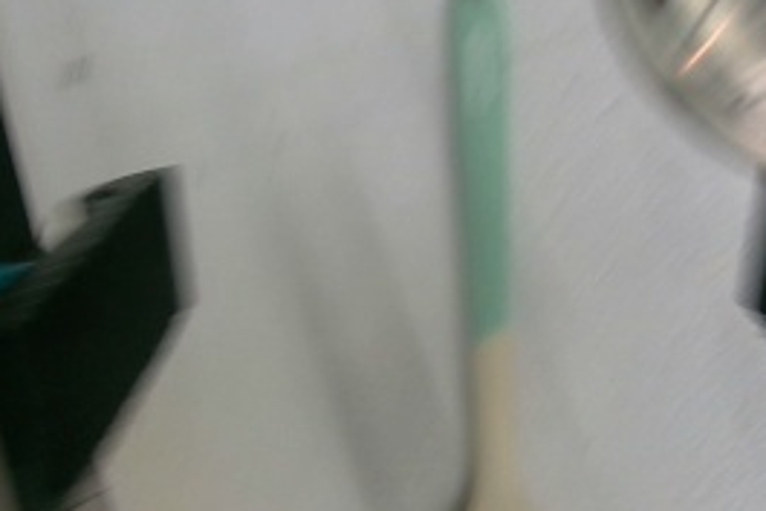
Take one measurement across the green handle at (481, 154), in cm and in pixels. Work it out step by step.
Real span ≈ 1.3 cm
Edge pixels: (458, 154), (504, 154)
Span in pixels = 504 - 458 = 46 px
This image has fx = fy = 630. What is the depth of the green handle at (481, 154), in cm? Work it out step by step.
Distance = focal length * real span / span in pixels = 630 * 1.3 / 46 = 17.8 cm
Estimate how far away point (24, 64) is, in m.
0.190
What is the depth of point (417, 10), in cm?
19.3
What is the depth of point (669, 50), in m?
0.185
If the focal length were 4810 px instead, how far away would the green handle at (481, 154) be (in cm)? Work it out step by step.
Distance = focal length * real span / span in pixels = 4810 * 1.3 / 46 = 135.9 cm
